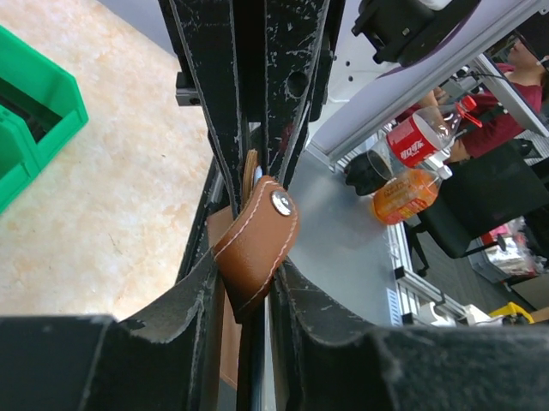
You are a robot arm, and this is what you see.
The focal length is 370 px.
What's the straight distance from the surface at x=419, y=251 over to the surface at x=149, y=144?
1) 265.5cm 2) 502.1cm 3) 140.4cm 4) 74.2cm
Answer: 1
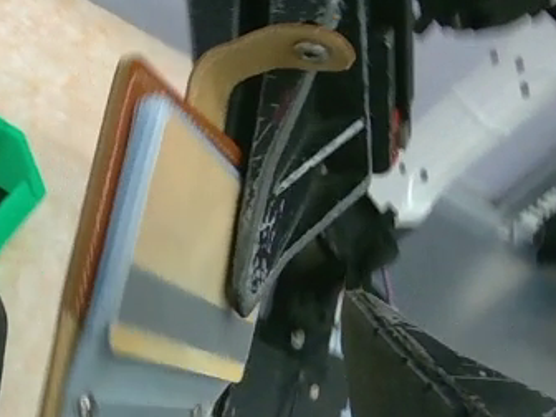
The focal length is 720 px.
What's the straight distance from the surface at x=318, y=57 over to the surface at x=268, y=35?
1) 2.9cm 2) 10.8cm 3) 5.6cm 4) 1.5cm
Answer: 4
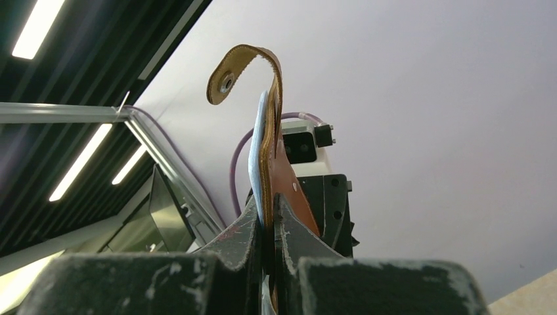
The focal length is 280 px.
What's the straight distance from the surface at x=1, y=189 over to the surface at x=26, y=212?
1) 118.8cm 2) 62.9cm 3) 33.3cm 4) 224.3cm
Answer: 2
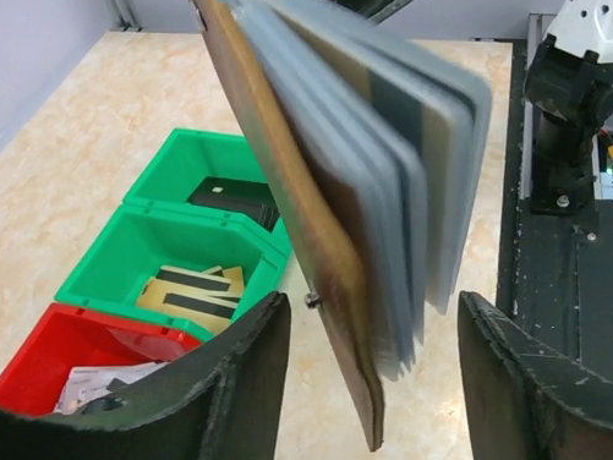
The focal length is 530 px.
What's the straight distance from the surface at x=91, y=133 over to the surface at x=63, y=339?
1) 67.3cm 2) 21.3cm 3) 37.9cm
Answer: 3
